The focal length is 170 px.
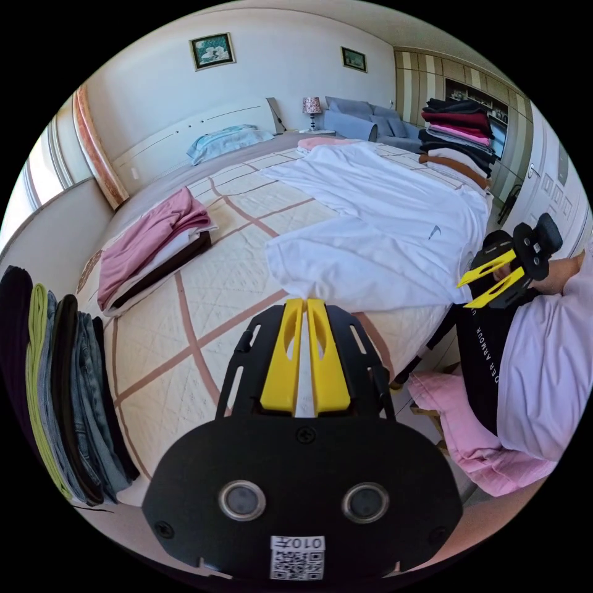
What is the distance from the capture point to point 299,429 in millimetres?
49

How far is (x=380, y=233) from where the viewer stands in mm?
310

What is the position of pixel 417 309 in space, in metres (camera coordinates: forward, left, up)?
(0.243, -0.191, -0.010)

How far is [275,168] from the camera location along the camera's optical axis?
0.632 meters

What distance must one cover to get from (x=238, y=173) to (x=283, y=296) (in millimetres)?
802

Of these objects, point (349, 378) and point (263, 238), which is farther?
point (263, 238)

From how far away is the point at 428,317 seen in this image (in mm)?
227

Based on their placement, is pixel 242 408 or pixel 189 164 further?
pixel 189 164

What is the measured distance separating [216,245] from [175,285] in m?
0.128

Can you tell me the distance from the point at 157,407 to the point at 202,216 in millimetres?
372

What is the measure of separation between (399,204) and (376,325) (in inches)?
14.35

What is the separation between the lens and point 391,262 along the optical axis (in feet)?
0.893

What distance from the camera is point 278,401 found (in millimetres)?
62

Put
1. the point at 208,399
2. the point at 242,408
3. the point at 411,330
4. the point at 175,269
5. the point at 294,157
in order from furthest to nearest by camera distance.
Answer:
the point at 294,157 → the point at 175,269 → the point at 411,330 → the point at 208,399 → the point at 242,408

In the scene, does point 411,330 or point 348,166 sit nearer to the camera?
point 411,330

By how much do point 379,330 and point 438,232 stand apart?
1.002 feet

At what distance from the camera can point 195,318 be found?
0.835 ft

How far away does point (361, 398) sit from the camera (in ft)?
0.202

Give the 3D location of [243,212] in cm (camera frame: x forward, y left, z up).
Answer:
(41.9, 14.9, 24.2)

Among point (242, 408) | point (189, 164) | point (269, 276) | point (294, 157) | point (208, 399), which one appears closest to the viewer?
point (242, 408)

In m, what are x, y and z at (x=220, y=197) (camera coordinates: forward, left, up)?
(0.496, 0.270, 0.358)

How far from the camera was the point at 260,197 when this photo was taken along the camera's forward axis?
0.462m

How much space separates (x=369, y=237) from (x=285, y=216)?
0.198 meters
